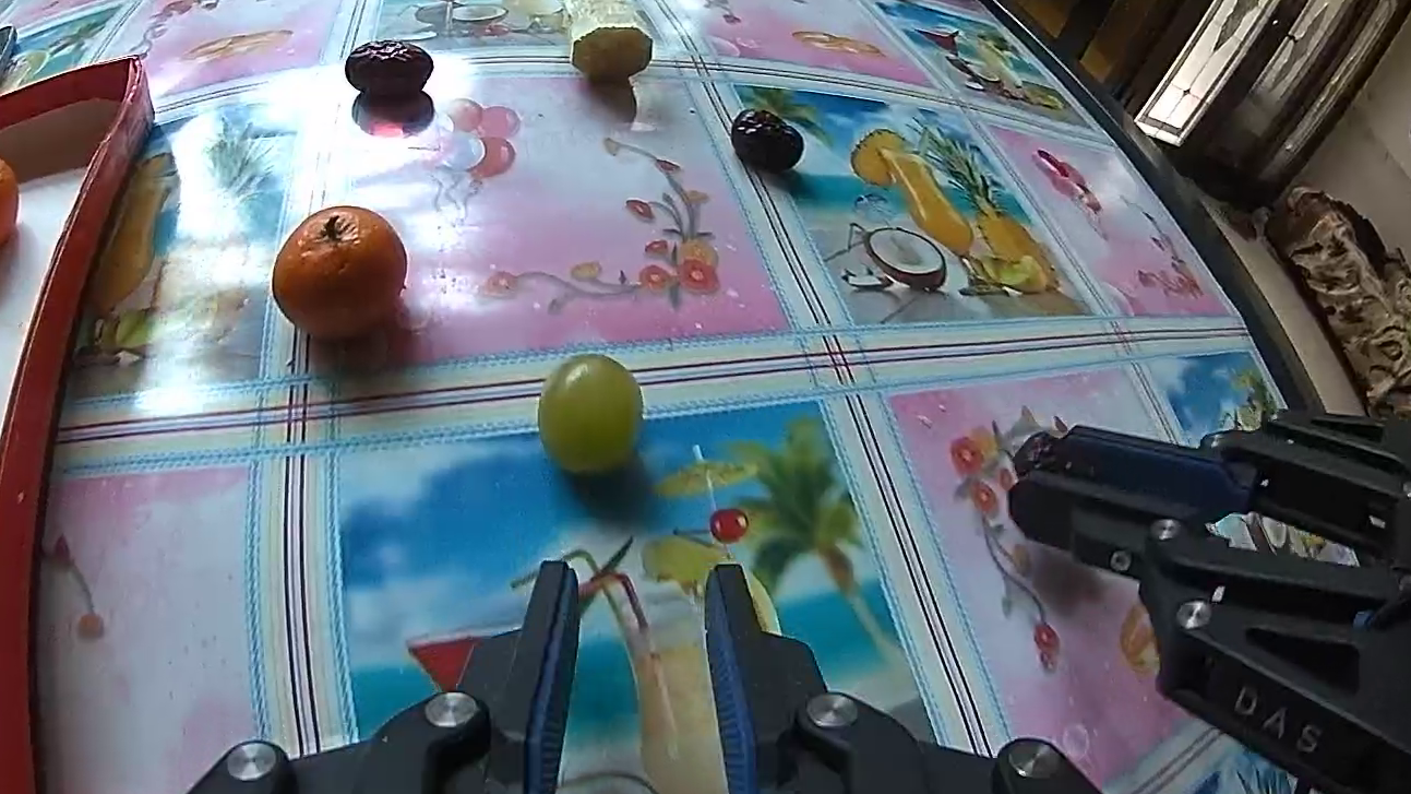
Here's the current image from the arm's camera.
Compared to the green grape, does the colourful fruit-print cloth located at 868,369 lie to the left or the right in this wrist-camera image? Right.
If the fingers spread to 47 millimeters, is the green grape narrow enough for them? Yes.
